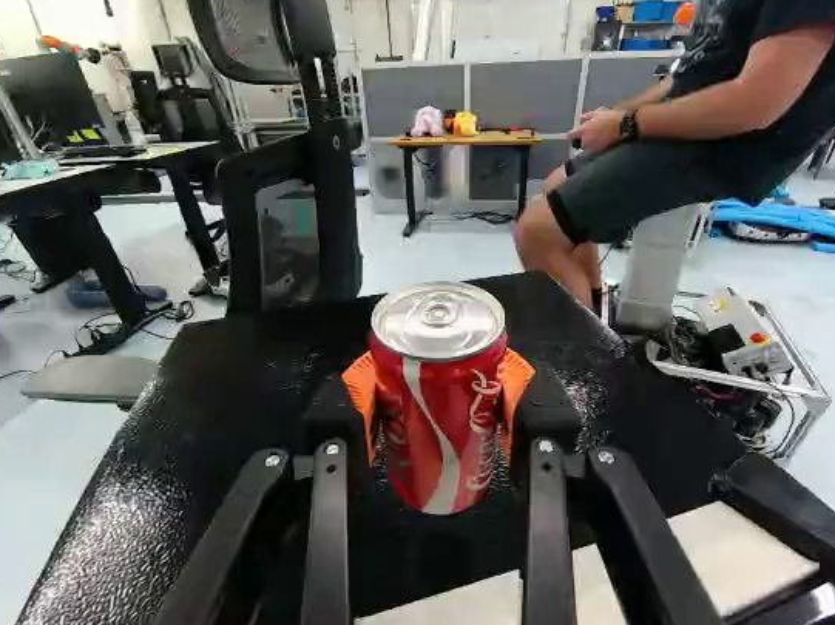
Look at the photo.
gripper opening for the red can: 49 millimetres.
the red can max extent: 109 millimetres.
